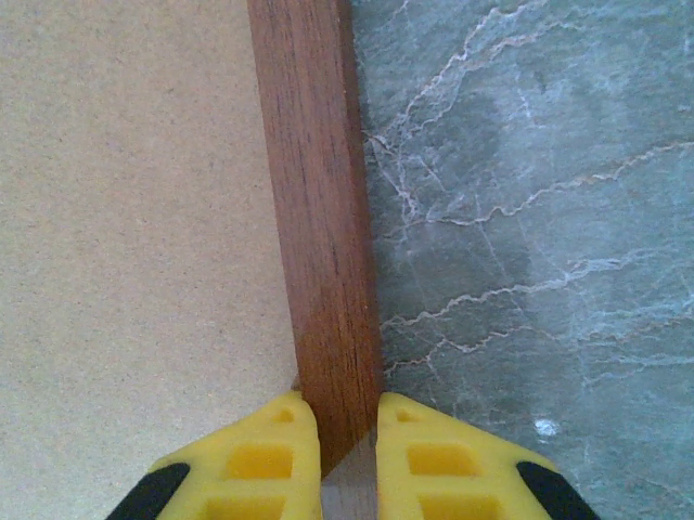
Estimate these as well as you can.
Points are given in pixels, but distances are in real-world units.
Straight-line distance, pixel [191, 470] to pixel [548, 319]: 3 inches.
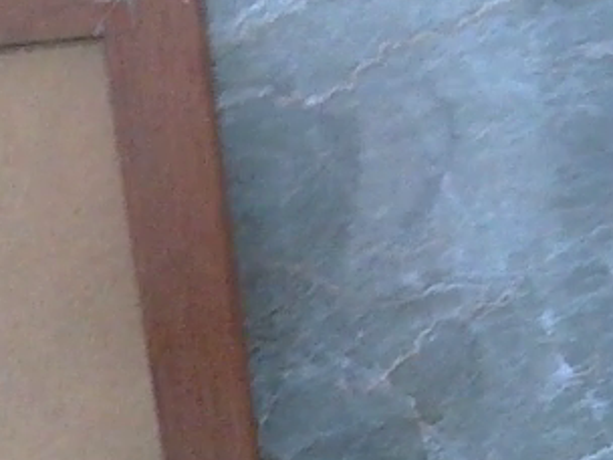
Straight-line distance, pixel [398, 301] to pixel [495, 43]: 2 inches.
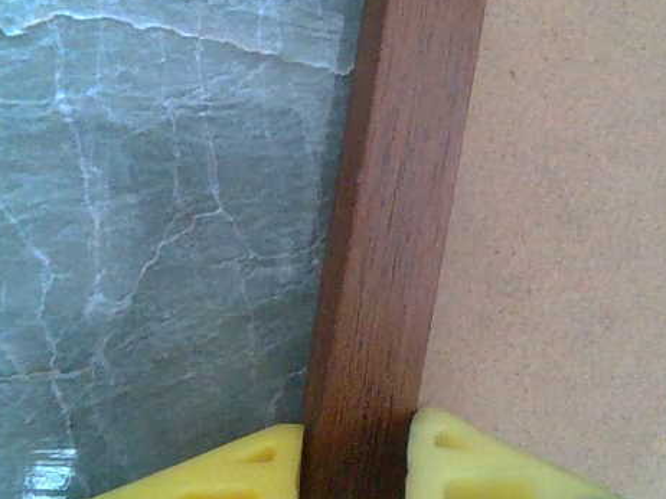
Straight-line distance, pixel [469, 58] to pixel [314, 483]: 3 inches.
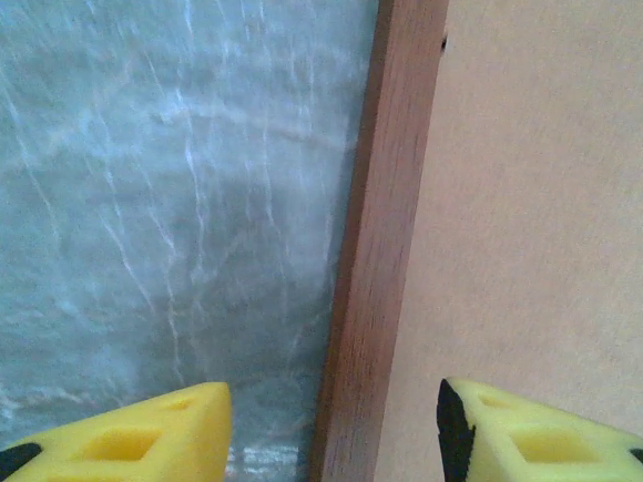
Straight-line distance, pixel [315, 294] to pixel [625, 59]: 5 inches.
